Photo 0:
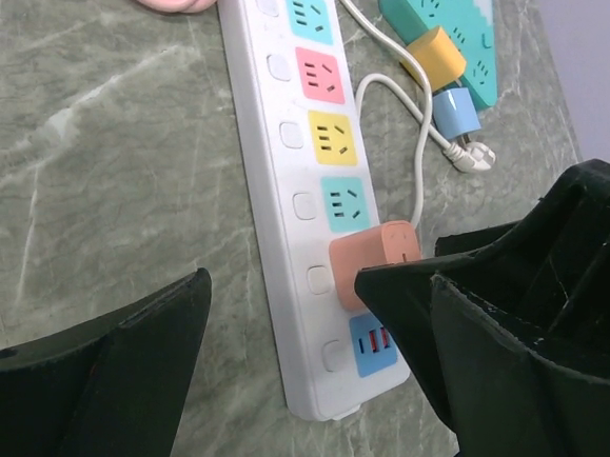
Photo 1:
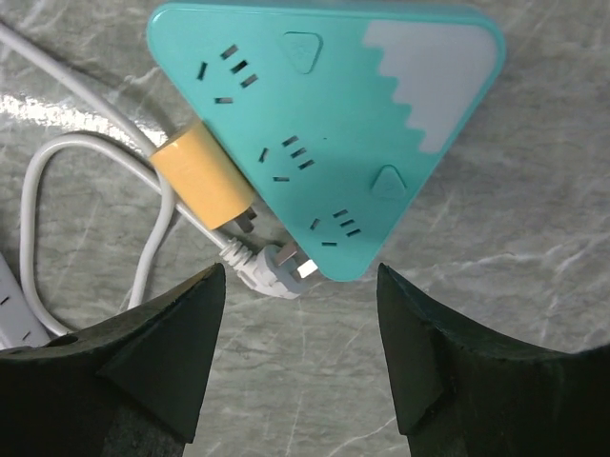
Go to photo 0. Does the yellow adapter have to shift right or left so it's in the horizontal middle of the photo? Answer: Left
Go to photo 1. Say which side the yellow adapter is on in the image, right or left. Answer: Left
